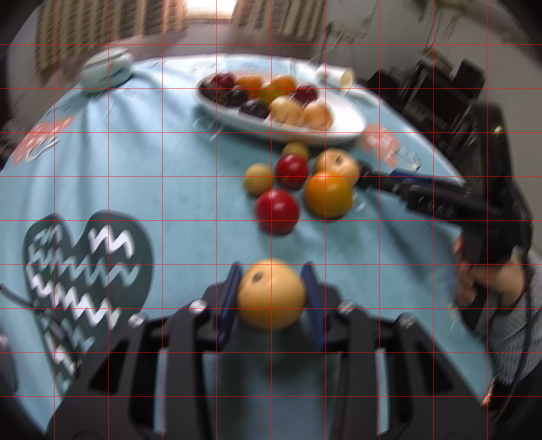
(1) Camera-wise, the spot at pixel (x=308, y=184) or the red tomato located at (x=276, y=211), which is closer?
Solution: The red tomato located at (x=276, y=211).
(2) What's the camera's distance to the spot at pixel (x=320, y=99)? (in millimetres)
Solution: 338 millimetres.
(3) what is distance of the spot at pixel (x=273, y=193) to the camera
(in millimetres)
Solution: 148 millimetres.
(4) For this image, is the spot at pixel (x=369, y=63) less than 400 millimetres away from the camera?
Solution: No.
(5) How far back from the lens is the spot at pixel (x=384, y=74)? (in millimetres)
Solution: 934 millimetres.
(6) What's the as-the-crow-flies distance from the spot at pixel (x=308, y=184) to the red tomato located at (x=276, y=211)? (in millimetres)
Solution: 44 millimetres.
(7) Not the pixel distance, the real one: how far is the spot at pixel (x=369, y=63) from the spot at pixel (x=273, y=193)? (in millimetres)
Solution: 1507 millimetres.
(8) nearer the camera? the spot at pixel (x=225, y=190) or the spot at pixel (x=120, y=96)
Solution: The spot at pixel (x=225, y=190).
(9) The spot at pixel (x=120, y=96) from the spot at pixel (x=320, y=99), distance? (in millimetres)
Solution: 376 millimetres.
